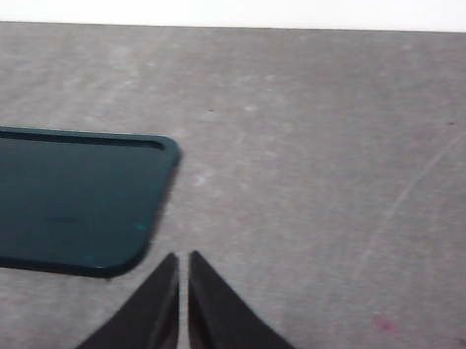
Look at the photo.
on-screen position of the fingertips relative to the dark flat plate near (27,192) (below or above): below
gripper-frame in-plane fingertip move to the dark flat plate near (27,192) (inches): 4.7 to the left, 3.0 down
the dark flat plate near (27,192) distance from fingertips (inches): 10.0
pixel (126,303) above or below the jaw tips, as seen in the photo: below
